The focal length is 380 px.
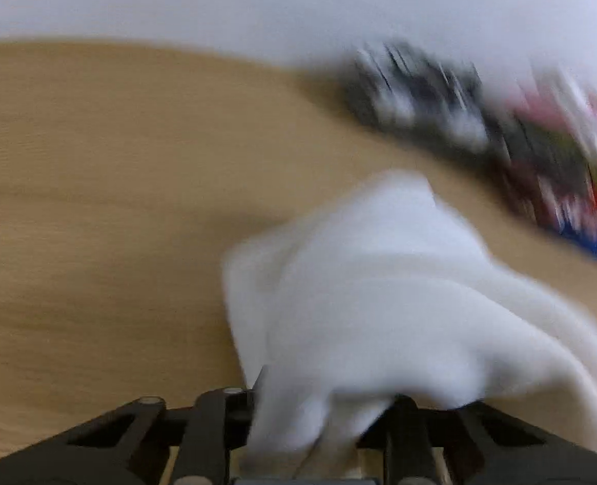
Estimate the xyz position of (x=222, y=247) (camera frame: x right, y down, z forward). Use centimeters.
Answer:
(-6.7, 0.4, 33.4)

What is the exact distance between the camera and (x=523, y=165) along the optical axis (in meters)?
0.644

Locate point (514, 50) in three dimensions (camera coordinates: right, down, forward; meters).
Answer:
(0.478, -0.447, 0.678)

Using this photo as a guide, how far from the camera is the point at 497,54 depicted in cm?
68.9

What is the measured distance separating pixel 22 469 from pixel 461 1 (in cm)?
87.1

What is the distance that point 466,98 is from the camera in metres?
0.658

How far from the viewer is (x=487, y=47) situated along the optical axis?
2.236 feet

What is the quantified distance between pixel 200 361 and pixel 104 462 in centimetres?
20.0

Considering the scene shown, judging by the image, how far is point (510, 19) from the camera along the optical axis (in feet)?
2.062

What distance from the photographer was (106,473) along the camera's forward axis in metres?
0.055

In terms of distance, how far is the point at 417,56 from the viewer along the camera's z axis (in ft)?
2.289

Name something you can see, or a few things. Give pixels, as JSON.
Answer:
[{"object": "wooden tabletop", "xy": [57, 205]}, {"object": "white garment", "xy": [390, 308]}]

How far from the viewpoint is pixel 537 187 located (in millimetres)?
644
